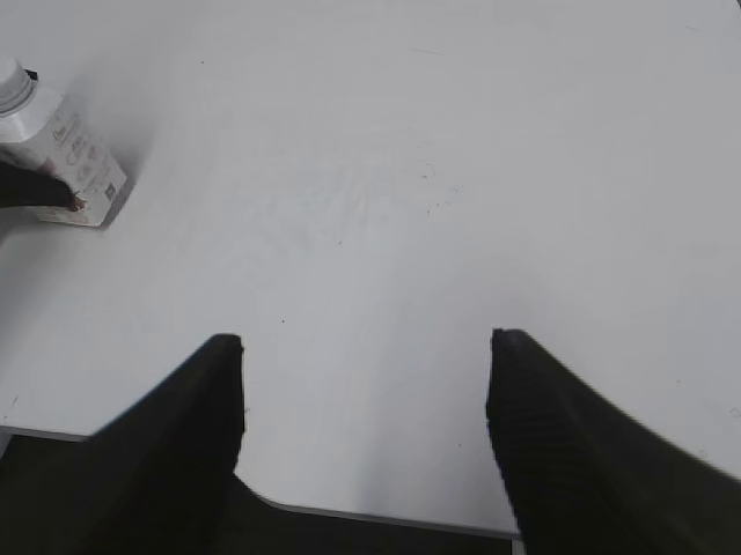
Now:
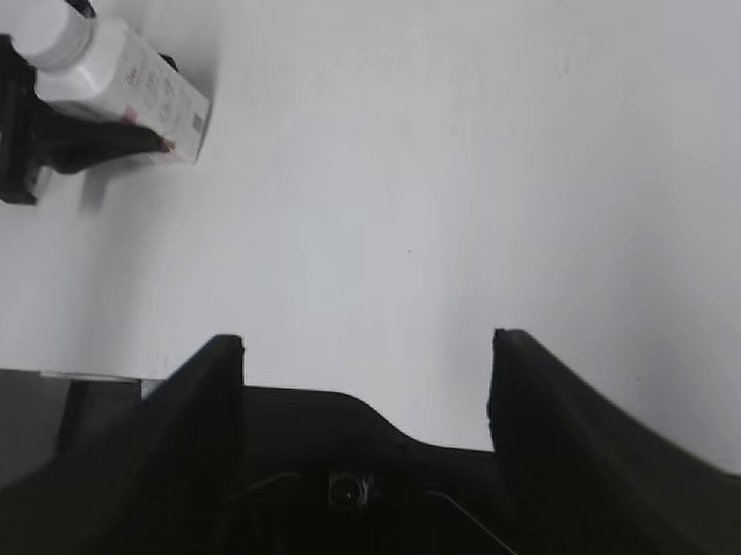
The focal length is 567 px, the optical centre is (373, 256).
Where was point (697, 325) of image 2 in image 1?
hidden
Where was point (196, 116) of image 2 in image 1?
[111, 185]
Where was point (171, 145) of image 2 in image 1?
[81, 204]
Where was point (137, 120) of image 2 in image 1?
[54, 173]
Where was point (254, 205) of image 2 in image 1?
[148, 267]
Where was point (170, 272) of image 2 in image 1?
[47, 320]
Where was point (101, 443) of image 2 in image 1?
on the gripper
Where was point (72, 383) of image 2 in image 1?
out of view
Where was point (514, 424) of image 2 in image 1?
on the gripper
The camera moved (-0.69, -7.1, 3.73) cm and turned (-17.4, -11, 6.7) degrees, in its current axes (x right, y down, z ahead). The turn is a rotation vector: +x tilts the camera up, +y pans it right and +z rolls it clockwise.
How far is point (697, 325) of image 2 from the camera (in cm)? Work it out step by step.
Match in image 1: hidden, so can't triangulate
Depth ≈ 28.4 cm
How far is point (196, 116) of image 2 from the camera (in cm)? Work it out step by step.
Match in image 1: (111, 185)
Lens distortion: small
Without the rotation = (111, 185) rotated by (17.4, 11, -6.7) degrees = (203, 36)
Parallax in y = 36 - 116 = -80 px
Pixels from centre = 36 - 256 = -220 px
Depth = (focal length · move down - pixels from centre · move ahead) / parallax = (567 · (-7.1) - (-220) · 3.73) / (-80) = (-4025.7 - (-820.6)) / (-80) = -3205.1 / (-80) = 40.1 cm
